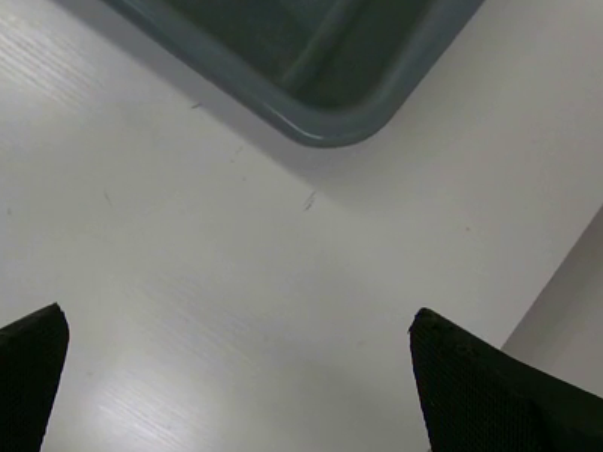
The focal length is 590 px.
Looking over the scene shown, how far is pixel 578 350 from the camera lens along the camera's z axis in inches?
20.64

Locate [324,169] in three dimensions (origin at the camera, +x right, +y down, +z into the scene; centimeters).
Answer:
(1.8, -4.6, 48.9)

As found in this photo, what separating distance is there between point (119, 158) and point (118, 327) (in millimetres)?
133

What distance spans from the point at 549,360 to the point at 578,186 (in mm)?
161

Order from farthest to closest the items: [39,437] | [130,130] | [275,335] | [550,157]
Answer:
[550,157] > [275,335] > [130,130] > [39,437]

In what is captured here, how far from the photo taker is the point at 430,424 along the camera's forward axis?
0.13 m

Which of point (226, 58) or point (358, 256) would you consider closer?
point (226, 58)

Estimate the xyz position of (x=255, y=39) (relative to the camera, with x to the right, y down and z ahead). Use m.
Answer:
(-0.035, -0.141, 0.451)

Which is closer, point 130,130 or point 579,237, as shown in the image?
point 130,130

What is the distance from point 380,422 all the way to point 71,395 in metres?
0.27

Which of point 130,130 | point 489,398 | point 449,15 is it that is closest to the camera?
point 489,398

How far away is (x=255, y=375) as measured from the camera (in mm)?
497

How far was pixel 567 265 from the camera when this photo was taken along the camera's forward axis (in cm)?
56.5

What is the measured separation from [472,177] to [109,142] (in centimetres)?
30.6

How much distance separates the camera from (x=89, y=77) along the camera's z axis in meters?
0.43

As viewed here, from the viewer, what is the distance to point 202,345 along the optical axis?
48.1cm

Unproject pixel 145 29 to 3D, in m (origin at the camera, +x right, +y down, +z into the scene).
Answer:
(-0.084, -0.105, 0.313)

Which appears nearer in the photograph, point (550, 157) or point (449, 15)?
point (449, 15)

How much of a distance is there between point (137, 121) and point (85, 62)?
56 millimetres

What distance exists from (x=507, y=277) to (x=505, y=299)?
2.0cm

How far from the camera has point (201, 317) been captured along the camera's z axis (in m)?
0.48

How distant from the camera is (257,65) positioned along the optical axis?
1.482 ft

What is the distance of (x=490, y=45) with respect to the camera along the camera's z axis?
51.4 centimetres
